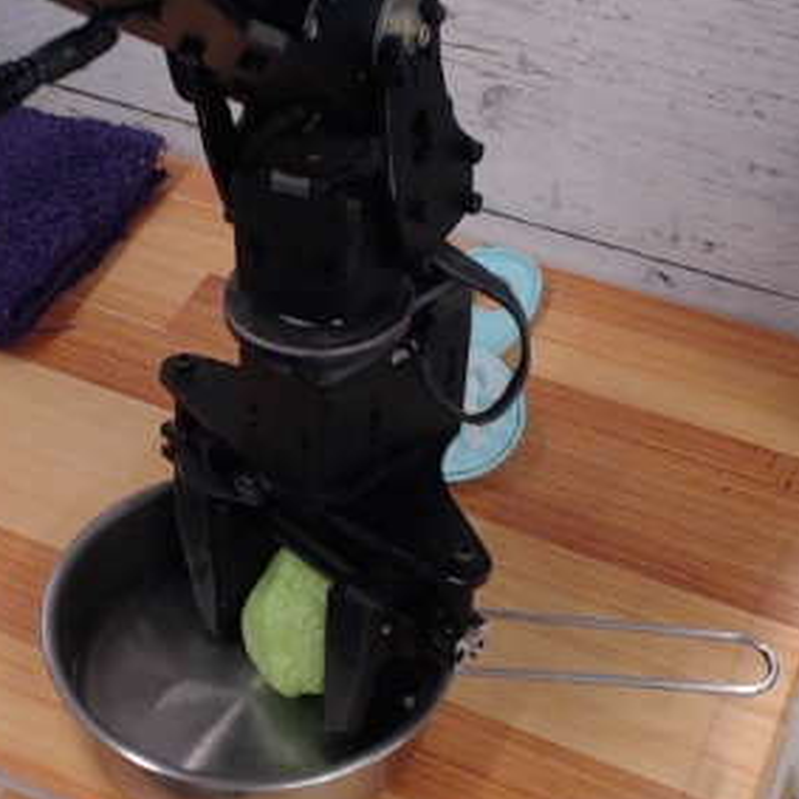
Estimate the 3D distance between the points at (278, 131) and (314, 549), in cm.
10.2
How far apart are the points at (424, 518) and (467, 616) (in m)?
0.023
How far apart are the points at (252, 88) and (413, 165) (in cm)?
3.5
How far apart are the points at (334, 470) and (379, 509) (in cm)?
1.4
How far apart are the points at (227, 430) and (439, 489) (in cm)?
5.2
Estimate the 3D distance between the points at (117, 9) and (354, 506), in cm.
12.9
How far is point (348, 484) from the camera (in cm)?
37.8
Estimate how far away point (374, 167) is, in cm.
33.4
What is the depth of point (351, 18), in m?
0.296
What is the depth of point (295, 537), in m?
0.403
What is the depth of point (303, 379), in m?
0.359
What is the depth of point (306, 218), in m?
0.338
